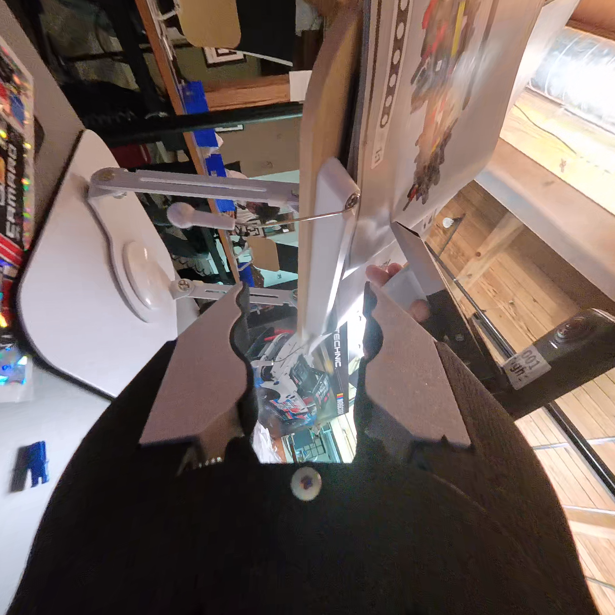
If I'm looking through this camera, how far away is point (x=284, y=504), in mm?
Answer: 47
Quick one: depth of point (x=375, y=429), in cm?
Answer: 7.1
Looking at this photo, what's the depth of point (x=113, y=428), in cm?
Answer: 6.3
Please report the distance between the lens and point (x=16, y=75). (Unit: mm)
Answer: 157
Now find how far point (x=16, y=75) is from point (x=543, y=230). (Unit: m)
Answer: 2.196
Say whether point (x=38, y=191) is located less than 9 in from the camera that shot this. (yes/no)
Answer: Yes
